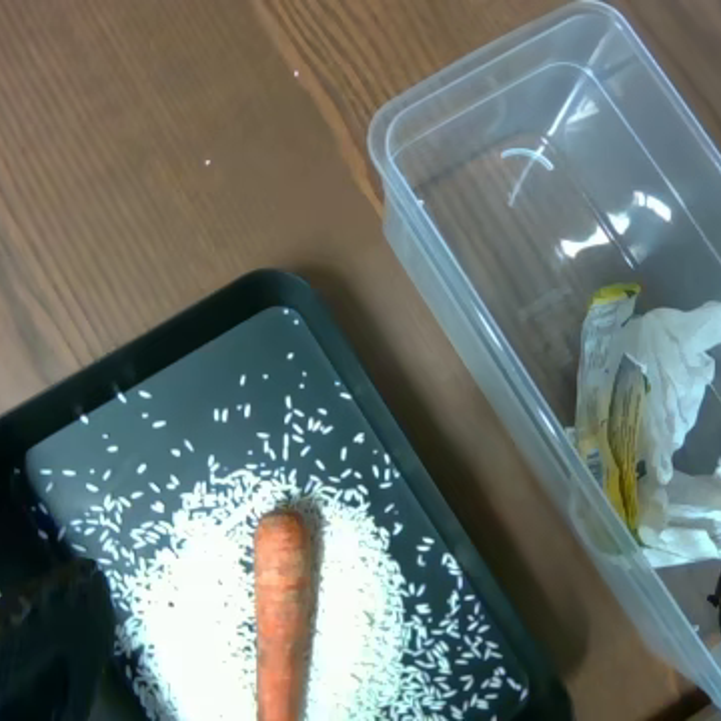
Compute the distance along the gripper's forward axis from the finger tips to the carrot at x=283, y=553.
16.8cm.
Is the carrot positioned to the left or right of the gripper in this frame?
Left.
